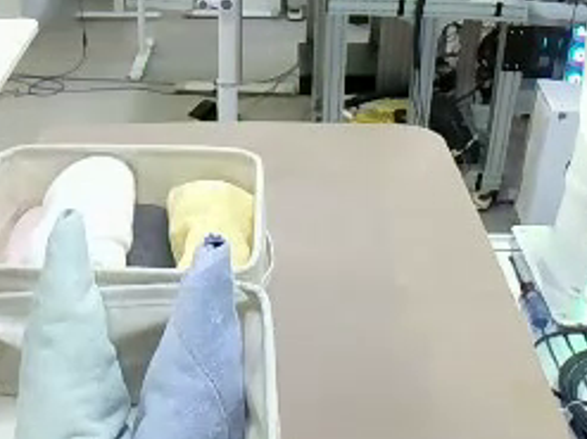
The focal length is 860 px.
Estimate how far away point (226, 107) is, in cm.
256.8
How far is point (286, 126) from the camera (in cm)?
123.2
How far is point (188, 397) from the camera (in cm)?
61.4
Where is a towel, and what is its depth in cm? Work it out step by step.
Position in the image: (77, 402)
Endpoints: (25, 343), (115, 352)
Apparent size = √((115 - 25)² + (352 - 343)²) = 90 px
Physical size ≈ 6.9 cm
Distance = focal length × physical size / apparent size = 860 × 6.9 / 90 = 65.9 cm
